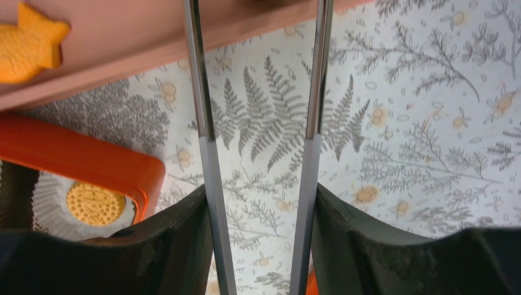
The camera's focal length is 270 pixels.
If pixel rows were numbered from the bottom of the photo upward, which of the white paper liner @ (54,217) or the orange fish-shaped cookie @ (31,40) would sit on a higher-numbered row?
The orange fish-shaped cookie.
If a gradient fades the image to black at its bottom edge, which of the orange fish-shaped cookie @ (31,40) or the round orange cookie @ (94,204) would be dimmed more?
The round orange cookie.
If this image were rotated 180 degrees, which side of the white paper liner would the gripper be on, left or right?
Left.
